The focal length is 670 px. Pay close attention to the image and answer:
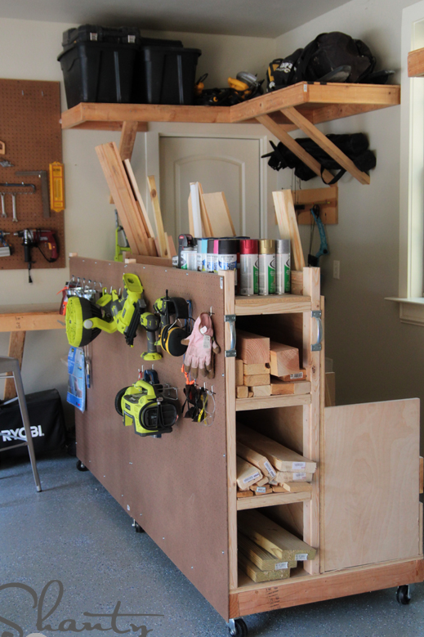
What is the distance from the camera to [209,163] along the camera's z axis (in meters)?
4.80

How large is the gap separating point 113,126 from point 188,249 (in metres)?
2.30

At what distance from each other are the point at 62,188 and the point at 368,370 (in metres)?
2.34

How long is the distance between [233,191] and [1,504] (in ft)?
8.75

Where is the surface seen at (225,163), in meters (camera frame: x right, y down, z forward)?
(0.09, -1.12, 4.83)

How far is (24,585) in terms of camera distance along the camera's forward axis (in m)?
2.61

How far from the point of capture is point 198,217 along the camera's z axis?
2.53 metres

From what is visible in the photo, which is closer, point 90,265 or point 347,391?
point 90,265

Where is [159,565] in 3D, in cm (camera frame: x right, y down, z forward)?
(-22, 102, 276)

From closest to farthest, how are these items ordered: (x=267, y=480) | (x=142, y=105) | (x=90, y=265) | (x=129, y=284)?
(x=267, y=480)
(x=129, y=284)
(x=90, y=265)
(x=142, y=105)

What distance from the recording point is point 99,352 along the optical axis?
134 inches

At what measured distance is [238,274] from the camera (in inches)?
88.4

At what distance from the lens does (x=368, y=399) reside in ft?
12.9

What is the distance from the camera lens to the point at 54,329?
15.1 ft

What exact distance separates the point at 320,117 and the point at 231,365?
2.60 metres

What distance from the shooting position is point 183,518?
8.14ft

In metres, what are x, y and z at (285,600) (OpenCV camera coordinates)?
(0.25, 0.94, 2.23)

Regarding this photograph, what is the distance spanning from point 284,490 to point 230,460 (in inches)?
9.3

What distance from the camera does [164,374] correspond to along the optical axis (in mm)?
2590

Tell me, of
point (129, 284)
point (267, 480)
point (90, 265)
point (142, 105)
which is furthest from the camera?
point (142, 105)

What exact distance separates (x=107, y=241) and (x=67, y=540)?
225 cm

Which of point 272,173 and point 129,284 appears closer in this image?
point 129,284

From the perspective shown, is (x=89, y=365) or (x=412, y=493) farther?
(x=89, y=365)
